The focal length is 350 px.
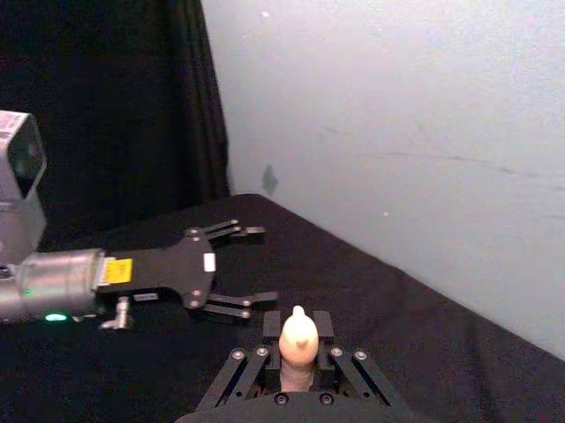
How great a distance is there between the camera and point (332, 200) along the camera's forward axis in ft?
1.961

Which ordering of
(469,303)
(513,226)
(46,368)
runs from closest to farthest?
(513,226), (46,368), (469,303)

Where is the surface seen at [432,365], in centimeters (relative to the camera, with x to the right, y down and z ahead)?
(15.0, 15.2, 34.2)

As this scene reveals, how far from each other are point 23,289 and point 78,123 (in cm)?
61.0

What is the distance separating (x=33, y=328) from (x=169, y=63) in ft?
2.109

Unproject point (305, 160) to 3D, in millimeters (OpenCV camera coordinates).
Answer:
(46, -93, 633)

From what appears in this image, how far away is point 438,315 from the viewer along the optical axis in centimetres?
40.3

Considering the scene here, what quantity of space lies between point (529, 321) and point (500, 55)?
0.889 feet

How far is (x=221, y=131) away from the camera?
89.0 centimetres

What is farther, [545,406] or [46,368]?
[46,368]

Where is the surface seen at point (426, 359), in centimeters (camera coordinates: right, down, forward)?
(14.7, 15.0, 34.8)

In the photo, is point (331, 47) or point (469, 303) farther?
point (331, 47)

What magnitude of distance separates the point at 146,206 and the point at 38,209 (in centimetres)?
67.3

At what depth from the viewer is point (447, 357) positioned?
34.9 cm

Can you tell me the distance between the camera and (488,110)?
0.339 meters

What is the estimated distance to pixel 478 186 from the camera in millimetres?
370

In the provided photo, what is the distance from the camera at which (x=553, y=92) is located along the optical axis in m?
0.291

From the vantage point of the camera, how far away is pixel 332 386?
0.132 metres

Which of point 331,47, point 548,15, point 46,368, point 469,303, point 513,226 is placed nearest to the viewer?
point 548,15

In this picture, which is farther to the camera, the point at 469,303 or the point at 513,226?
the point at 469,303

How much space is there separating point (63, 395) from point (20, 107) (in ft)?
2.028

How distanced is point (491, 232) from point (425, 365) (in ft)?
0.516

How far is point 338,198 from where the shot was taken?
582mm
